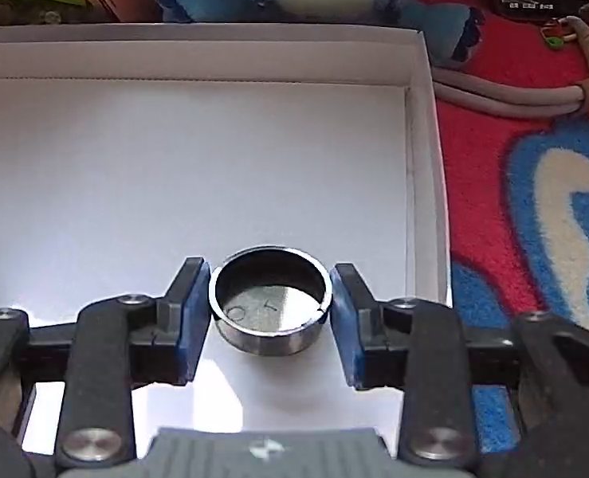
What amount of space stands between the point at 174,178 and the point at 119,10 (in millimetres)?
96

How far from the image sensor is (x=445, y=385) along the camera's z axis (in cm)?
7.6

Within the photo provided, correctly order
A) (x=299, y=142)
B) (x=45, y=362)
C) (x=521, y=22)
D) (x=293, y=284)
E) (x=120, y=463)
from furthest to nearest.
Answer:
(x=521, y=22), (x=299, y=142), (x=293, y=284), (x=45, y=362), (x=120, y=463)

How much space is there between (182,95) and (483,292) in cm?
16.4

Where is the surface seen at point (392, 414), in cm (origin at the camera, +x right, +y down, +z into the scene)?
(3.3, 6.0, 19.4)

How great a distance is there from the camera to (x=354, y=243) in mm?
230

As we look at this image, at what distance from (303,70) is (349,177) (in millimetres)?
61

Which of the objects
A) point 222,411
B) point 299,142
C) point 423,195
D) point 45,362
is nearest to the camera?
point 45,362

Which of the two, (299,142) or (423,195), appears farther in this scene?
(299,142)

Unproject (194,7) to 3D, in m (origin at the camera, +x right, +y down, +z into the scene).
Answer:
(-0.047, -0.107, 0.260)

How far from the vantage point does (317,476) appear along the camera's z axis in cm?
5.8

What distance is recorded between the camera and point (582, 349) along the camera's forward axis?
8.2cm

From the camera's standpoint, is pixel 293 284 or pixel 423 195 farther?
pixel 423 195

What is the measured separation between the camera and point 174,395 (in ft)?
0.66

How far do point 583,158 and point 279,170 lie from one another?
138 millimetres

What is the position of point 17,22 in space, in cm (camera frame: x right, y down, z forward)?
(-15.2, -11.4, 28.4)

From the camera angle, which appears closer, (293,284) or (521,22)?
(293,284)

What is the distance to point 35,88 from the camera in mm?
284

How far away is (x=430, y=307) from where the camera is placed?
0.10m

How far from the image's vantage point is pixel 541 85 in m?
0.27

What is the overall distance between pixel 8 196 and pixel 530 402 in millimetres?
237

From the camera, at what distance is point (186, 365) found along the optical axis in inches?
3.99

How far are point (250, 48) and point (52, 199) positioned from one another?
0.371ft
